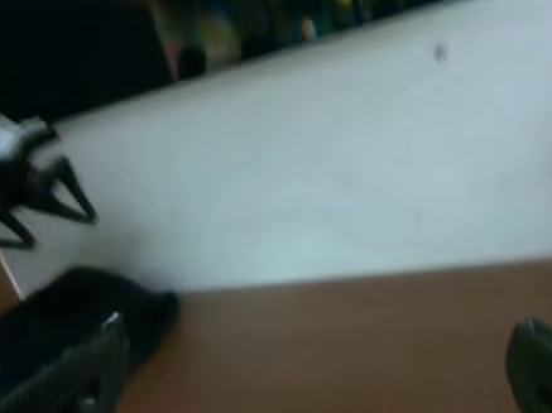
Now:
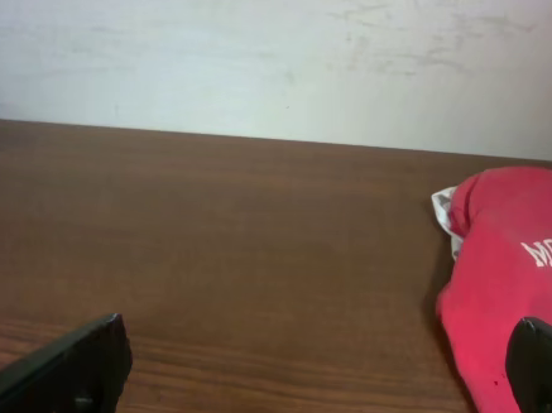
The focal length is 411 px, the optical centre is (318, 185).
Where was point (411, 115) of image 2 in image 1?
[546, 226]
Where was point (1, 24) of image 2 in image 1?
[195, 223]
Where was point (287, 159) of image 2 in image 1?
[434, 292]
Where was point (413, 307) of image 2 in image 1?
out of view
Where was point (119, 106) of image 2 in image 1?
[282, 267]
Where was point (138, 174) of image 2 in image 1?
[309, 330]
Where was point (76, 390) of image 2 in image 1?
on the gripper
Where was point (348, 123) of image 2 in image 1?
[483, 245]
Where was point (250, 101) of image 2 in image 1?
[389, 243]
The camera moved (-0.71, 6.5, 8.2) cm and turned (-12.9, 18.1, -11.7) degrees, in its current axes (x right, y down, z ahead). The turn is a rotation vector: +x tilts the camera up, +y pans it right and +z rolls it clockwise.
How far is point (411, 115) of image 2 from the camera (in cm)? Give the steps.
Match in image 1: (546, 226)
Lens distortion: small
Corrected for the turn = (546, 226) rotated by (12.9, -18.1, 11.7) degrees = (394, 162)
Parallax in y = 162 - 115 = 47 px
Pixels from centre = 162 - 185 = -23 px
Depth = (focal length · move down - pixels from centre · move ahead) / parallax = (411 · 6.5 - (-23) · 8.2) / 47 = (2671.5 - (-188.6)) / 47 = 2860.1 / 47 = 60.9 cm
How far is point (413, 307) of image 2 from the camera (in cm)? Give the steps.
Match in image 1: out of view, so can't triangulate
Depth ≈ 34.2 cm
